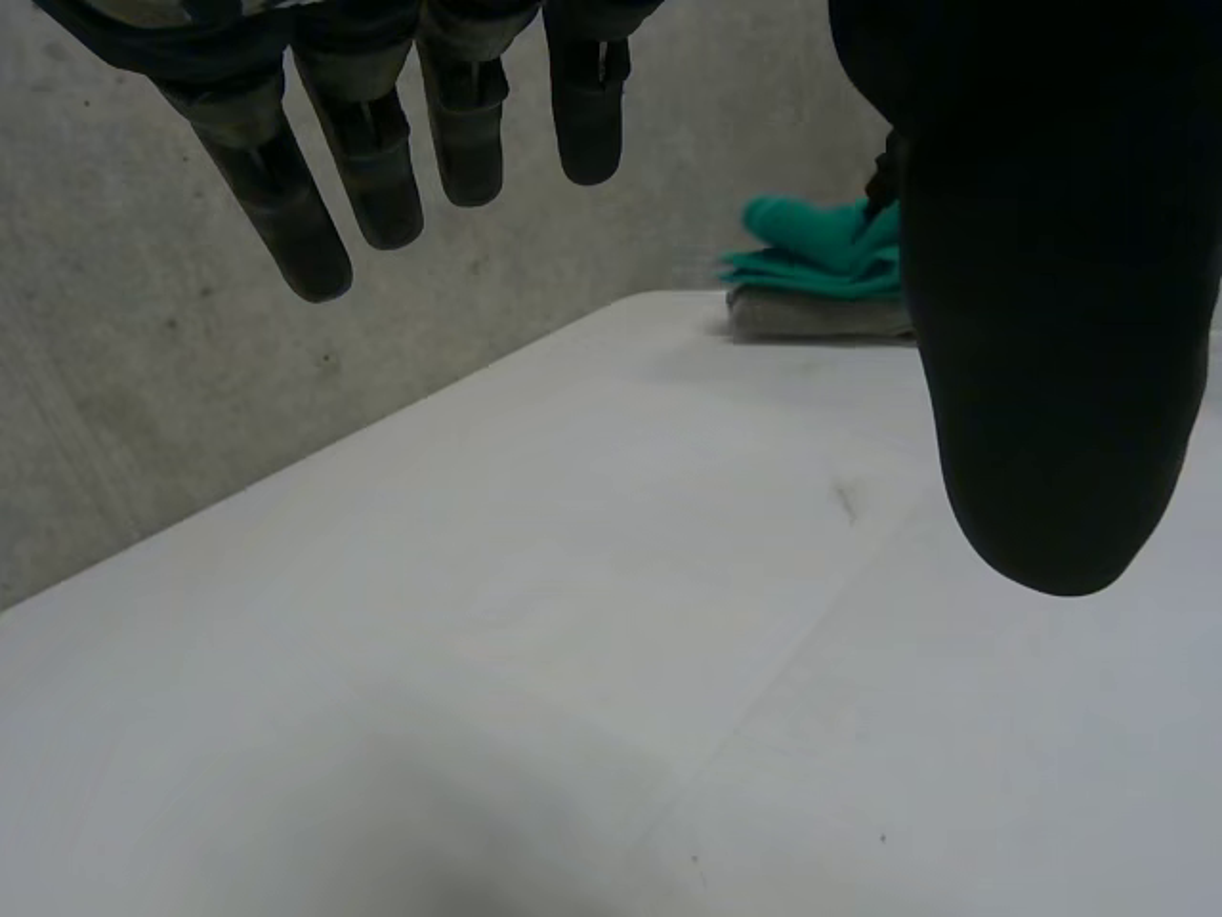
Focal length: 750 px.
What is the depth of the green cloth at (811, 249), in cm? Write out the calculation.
Actual size ≈ 6.7 cm
Edges: (810, 291), (814, 207)
Size in pixels = √((814 - 810)² + (291 - 207)²) = 84 px
Depth = focal length × actual size / size in pixels = 750 × 6.7 / 84 = 59.8 cm
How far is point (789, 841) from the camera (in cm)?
24.2
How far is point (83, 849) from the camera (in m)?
0.308
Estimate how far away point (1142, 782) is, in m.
0.232
